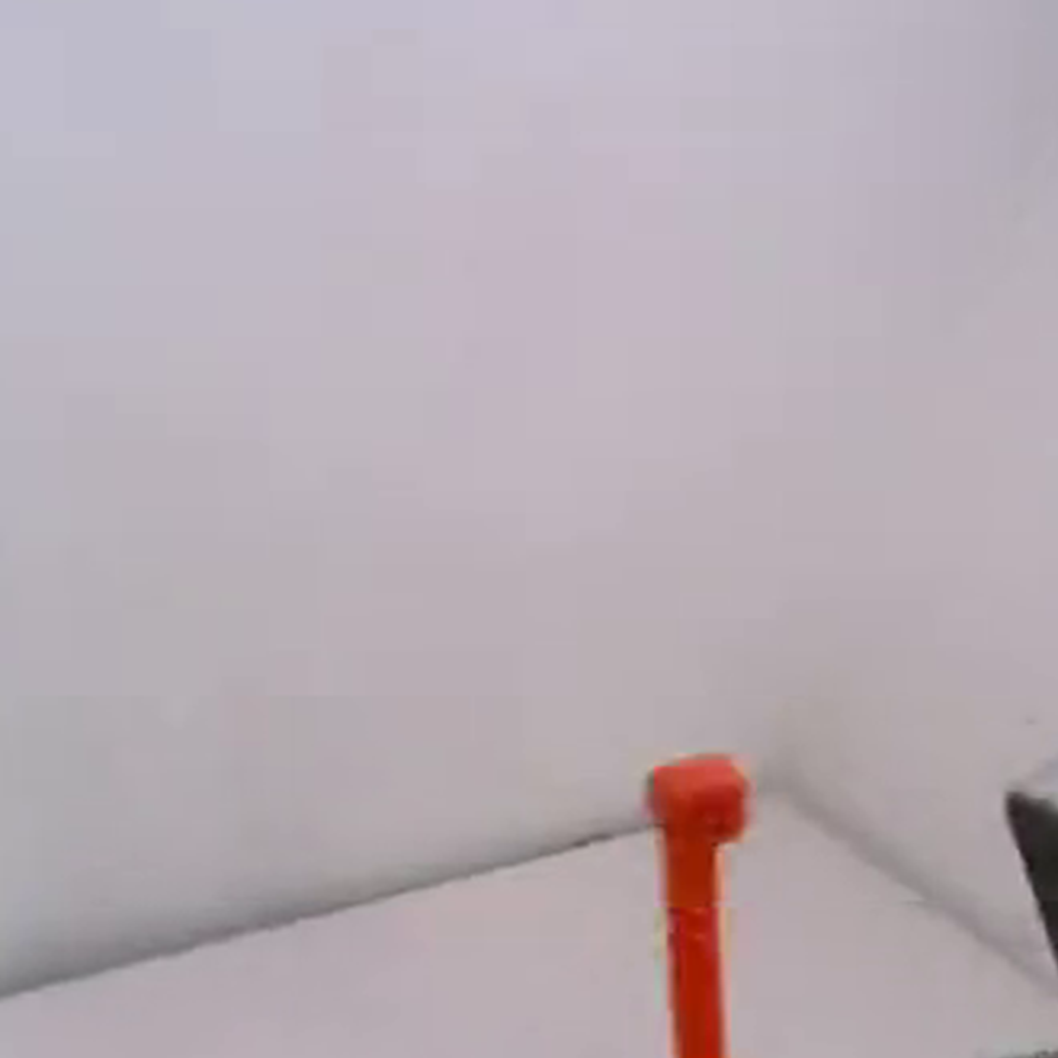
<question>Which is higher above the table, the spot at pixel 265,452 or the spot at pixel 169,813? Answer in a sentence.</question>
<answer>The spot at pixel 265,452 is higher.</answer>
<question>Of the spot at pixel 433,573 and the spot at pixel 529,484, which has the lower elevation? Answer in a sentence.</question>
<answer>The spot at pixel 433,573 is lower.</answer>
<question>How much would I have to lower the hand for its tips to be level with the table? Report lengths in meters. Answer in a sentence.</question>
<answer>The tips are 0.373 m up.</answer>
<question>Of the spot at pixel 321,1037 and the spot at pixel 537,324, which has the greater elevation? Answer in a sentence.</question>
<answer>It's the spot at pixel 537,324.</answer>
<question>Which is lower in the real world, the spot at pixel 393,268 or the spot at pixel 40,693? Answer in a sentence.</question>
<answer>It's the spot at pixel 40,693.</answer>
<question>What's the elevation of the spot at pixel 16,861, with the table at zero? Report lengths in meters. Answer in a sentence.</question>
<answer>It's 0.064 m up.</answer>
